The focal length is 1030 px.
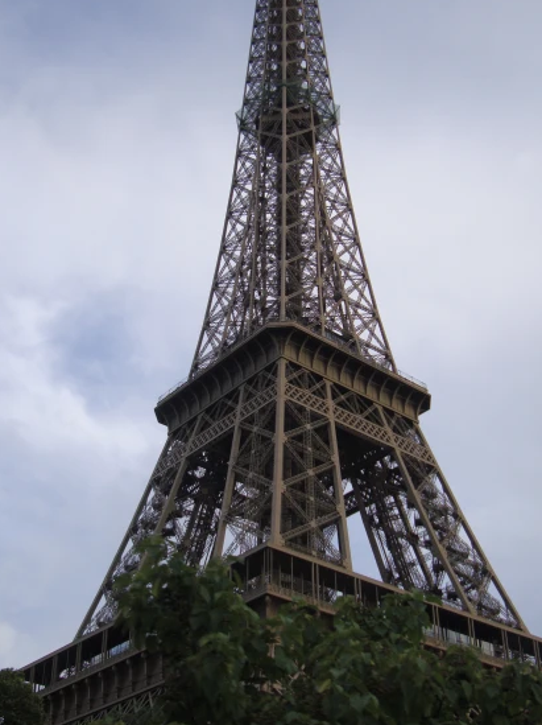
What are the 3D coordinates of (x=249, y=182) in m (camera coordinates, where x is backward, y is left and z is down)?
(-67.57, 1.39, -11.80)

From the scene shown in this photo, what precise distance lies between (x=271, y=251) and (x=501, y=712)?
48.9 metres

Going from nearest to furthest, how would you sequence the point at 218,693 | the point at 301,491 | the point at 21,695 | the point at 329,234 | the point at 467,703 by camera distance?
the point at 218,693 → the point at 467,703 → the point at 21,695 → the point at 301,491 → the point at 329,234

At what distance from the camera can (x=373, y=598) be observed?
4340 centimetres

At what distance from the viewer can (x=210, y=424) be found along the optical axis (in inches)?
2146

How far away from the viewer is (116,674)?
4388 centimetres

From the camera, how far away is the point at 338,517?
44680 millimetres

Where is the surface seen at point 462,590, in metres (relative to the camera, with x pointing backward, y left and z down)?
(-47.27, -8.72, 10.41)

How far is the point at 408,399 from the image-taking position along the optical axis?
56.3 m

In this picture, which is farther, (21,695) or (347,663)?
(21,695)

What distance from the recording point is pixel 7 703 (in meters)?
38.4

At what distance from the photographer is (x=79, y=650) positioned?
48008 mm

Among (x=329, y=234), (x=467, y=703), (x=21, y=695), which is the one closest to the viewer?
(x=467, y=703)

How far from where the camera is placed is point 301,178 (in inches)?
2600

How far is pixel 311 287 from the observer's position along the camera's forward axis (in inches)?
2333

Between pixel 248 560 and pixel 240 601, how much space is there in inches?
1032

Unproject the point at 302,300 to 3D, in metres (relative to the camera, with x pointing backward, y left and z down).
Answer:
(-58.69, -1.80, -3.54)

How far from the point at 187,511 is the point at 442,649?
1755 cm

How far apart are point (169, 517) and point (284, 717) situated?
3960cm

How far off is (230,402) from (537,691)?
40.1 metres

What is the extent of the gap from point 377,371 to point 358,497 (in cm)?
685

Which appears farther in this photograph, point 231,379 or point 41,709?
point 231,379

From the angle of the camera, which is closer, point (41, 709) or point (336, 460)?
point (41, 709)
